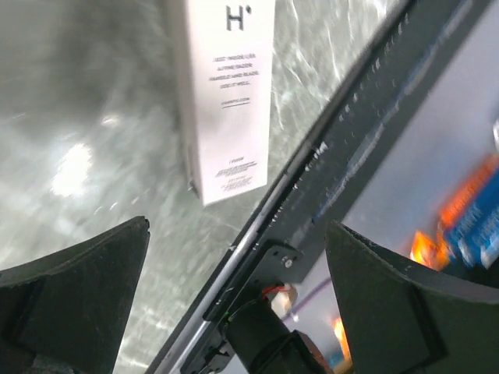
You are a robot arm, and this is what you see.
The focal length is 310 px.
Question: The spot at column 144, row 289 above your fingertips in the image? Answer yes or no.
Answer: No

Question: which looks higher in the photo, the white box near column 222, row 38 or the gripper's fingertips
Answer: The white box near column 222, row 38

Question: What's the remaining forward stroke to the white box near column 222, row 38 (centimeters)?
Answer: ~9.4 cm

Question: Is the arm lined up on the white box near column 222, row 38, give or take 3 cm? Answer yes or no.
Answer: No

